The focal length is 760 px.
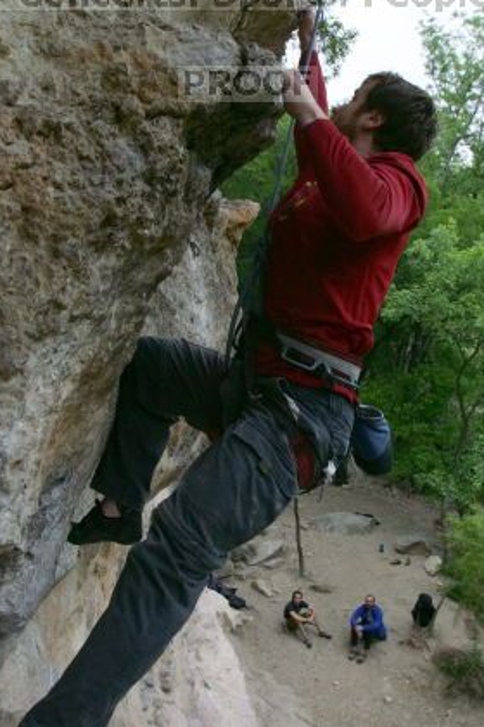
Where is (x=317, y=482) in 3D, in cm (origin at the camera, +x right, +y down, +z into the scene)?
(30, 46, 295)

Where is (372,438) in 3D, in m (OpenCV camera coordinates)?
(0.60, 0.35, 3.45)

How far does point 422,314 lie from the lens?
51.0 feet

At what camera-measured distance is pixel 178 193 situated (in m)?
2.76

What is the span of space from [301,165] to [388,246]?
518mm

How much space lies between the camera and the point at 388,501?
18449mm

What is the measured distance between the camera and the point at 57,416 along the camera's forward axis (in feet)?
8.81

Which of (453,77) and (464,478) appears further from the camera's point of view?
(453,77)

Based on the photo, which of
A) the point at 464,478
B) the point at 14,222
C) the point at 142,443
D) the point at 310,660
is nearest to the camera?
the point at 14,222

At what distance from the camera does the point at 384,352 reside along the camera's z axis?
20131 mm

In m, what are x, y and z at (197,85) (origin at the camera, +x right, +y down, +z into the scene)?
(-0.15, -0.94, 2.58)

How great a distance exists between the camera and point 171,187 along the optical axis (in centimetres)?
268

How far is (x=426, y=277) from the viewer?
15.5m

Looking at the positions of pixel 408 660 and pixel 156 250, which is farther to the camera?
pixel 408 660

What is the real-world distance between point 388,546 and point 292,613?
424cm

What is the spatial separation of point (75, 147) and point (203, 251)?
2.28m

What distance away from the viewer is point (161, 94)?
2.50m

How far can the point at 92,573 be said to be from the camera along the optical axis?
16.1 ft

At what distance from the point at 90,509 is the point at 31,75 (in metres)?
2.03

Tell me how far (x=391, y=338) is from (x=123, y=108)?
58.1ft

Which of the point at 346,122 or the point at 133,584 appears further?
the point at 346,122

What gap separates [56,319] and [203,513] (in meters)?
0.83

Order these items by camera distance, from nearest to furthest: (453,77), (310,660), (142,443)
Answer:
(142,443)
(310,660)
(453,77)
